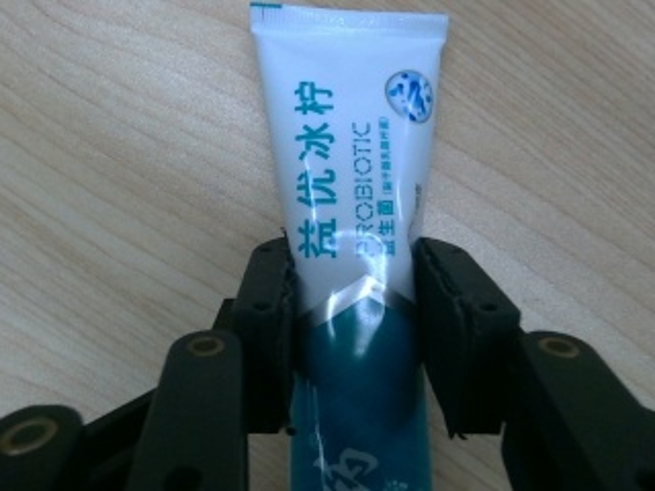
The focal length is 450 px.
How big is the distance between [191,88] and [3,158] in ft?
0.167

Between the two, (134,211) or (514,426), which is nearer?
(514,426)

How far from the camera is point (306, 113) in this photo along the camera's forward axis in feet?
0.273

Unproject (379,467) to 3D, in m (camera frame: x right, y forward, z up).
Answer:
(0.009, 0.077, -0.038)

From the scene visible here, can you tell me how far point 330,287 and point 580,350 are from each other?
41 mm

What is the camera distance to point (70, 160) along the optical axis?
0.363 feet

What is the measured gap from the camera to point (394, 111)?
0.084 meters

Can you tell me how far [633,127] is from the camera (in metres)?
0.115

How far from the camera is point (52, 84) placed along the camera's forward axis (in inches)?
4.35

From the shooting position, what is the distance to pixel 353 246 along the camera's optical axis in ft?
0.268

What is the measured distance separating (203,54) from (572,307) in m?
0.114

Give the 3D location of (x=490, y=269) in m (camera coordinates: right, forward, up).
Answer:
(0.041, 0.114, -0.006)

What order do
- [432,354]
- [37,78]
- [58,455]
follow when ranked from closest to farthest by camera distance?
[58,455], [432,354], [37,78]

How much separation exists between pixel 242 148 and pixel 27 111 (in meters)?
0.055

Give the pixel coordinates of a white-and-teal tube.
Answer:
[353,205]

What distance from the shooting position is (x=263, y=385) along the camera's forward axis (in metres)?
0.072

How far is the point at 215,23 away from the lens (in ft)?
0.366

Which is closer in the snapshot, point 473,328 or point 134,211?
point 473,328
